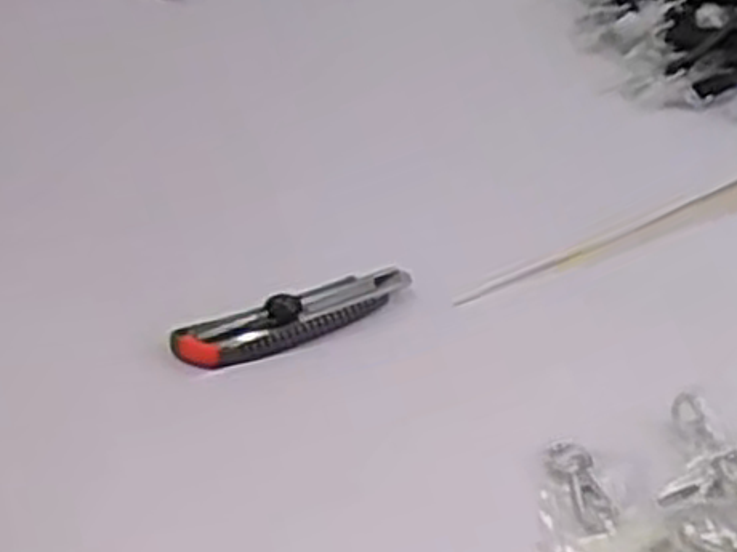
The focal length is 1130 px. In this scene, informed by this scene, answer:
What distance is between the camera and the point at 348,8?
4.166 feet

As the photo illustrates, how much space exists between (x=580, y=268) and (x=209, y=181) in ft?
2.285

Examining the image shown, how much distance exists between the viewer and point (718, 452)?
574 mm

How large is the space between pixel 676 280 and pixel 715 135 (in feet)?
0.841

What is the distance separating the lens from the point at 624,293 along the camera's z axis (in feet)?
2.287

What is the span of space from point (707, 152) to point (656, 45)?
10.9 cm

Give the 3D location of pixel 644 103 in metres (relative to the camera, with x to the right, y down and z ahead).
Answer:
(0.221, -0.139, 0.932)

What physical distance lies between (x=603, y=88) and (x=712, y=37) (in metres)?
0.093

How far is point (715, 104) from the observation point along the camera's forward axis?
901 millimetres

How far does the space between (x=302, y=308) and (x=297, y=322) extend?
14 mm

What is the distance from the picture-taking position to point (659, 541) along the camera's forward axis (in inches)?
20.73

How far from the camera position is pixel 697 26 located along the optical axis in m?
0.953

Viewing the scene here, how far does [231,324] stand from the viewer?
2.137 ft

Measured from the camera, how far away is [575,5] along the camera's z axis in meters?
1.059

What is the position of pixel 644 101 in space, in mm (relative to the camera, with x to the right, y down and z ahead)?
(221, -140, 933)

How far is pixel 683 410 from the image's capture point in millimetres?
603

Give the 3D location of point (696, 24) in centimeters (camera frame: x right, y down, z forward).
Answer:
(26.8, -20.6, 95.7)
